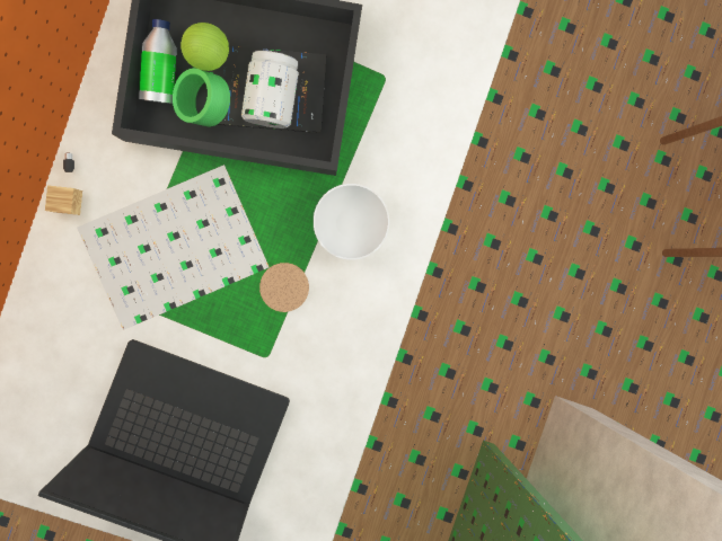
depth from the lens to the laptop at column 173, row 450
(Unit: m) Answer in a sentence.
The laptop at column 173, row 450 lies at roughly 1.25 meters from the camera.
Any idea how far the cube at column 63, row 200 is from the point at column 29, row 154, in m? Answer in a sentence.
The estimated distance from the point at column 29, row 154 to the cube at column 63, row 200 is 0.50 meters.
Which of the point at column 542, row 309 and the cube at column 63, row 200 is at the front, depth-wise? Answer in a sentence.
In this photo, of the point at column 542, row 309 and the cube at column 63, row 200, the one closer to the camera is the cube at column 63, row 200.
